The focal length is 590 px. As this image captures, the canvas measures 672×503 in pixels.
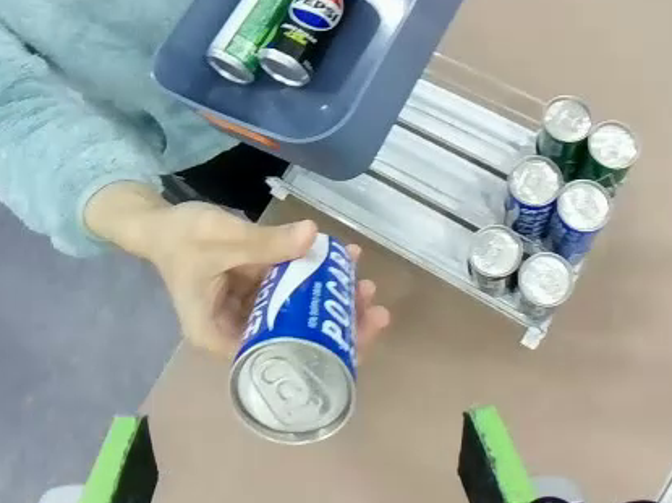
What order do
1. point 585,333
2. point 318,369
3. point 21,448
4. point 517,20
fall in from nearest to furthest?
point 318,369 < point 585,333 < point 517,20 < point 21,448

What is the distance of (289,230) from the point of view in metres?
0.306

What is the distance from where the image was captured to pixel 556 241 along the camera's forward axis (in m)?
0.588

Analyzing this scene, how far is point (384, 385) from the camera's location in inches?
26.10

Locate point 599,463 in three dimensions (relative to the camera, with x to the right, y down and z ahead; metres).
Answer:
(0.297, 0.237, 0.581)

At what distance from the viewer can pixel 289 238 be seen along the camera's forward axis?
0.303 meters

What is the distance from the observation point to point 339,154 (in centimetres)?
42.6

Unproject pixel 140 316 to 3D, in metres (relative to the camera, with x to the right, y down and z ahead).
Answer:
(-0.617, 0.206, 1.767)

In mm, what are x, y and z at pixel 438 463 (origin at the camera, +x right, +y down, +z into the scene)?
(117, 240, 627)

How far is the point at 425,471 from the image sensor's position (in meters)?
0.627

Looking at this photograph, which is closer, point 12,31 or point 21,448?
point 12,31

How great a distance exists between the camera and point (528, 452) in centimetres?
60.5

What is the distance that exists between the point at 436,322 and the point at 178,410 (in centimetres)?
34.4

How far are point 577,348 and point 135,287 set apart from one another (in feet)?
4.887

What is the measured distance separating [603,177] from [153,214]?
42.7 centimetres

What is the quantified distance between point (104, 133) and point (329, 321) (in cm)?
26.9

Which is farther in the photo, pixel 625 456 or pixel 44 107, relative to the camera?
pixel 625 456

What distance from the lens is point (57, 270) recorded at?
188.9 centimetres

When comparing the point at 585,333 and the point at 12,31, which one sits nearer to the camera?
the point at 12,31

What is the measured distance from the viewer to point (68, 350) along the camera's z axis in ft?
5.896

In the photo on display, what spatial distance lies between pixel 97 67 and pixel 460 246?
0.446 meters

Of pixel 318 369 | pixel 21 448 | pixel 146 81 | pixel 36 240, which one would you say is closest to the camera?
pixel 318 369

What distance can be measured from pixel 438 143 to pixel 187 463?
0.516 metres
